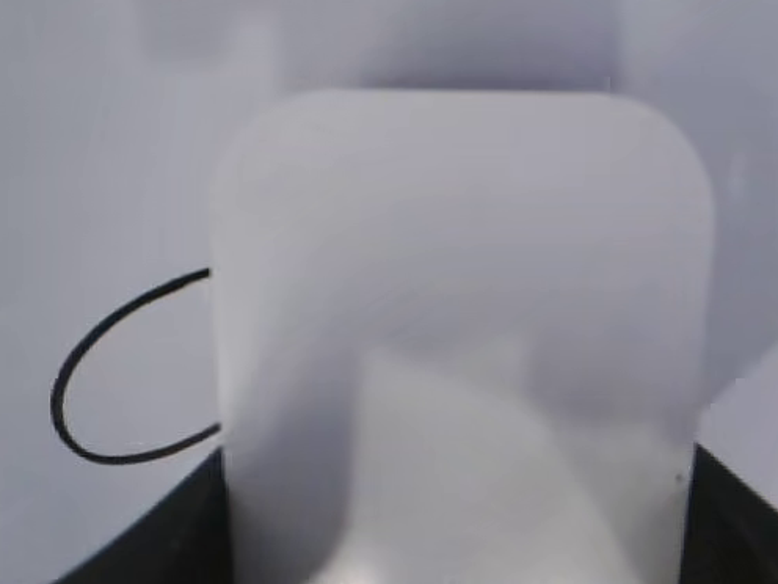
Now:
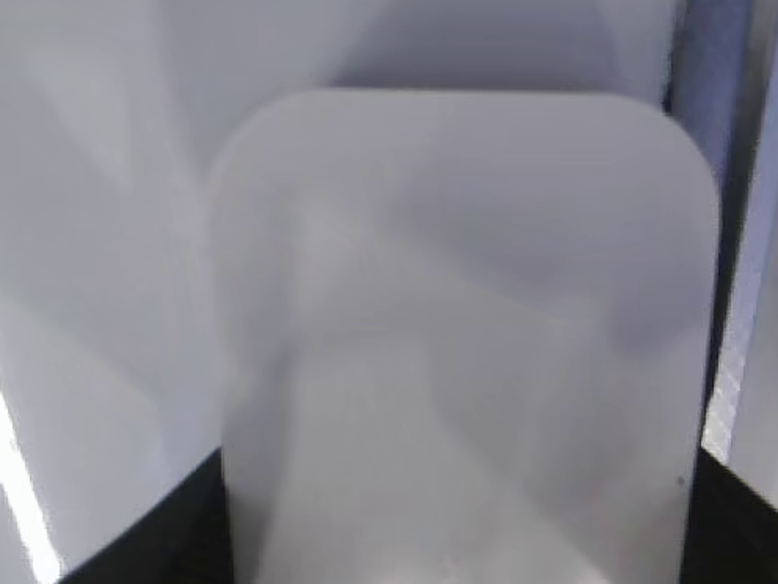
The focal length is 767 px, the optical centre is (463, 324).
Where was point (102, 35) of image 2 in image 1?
out of view
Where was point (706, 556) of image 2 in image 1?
on the gripper
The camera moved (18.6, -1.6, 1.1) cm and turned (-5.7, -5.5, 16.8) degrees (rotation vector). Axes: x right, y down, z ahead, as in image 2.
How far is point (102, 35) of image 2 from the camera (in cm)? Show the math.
Match in image 1: out of view, so can't triangulate
Depth by eye: about 10.6 cm
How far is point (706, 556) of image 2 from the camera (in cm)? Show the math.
Match in image 1: it moves with the camera, so can't triangulate
Depth by eye: about 9.5 cm
